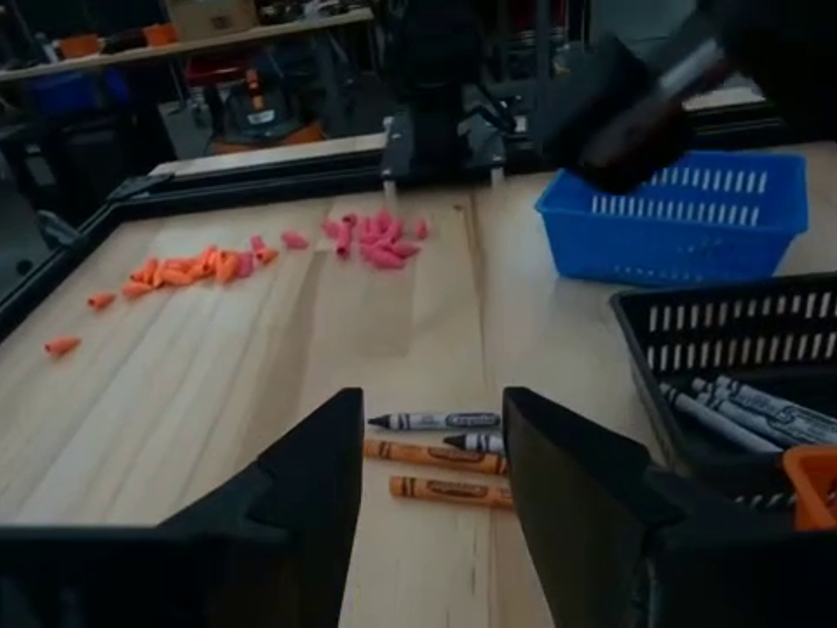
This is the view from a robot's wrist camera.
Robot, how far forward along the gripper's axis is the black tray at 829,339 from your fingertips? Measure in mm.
about 171 millimetres
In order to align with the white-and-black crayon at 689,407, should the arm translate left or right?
right
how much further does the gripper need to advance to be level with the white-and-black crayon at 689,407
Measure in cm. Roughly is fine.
about 15 centimetres
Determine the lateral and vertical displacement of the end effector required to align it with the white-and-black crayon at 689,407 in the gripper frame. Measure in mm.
right: 135 millimetres / down: 80 millimetres
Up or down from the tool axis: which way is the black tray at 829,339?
down
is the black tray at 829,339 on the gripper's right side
yes
